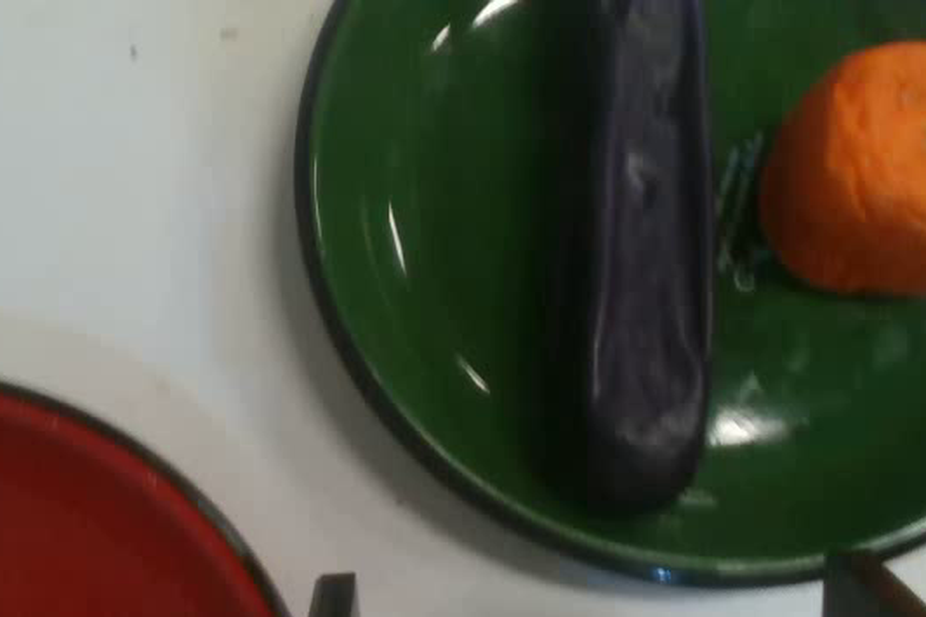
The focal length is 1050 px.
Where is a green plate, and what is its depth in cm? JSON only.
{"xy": [410, 261], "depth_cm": 30.1}
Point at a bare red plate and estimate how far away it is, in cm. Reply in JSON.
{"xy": [13, 593], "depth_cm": 28.8}
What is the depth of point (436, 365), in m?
0.29
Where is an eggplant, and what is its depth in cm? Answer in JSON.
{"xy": [636, 261], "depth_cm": 26.7}
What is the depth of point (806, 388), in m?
0.30
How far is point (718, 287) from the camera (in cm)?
30.5
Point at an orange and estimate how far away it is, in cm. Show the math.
Pixel: (862, 165)
Edge pixels: (853, 54), (853, 292)
Apparent size = 292 − 54 = 238 px
True size ≈ 6.3 cm
Depth = focal length × true size ÷ apparent size = 1050 × 6.3 ÷ 238 = 27.8 cm
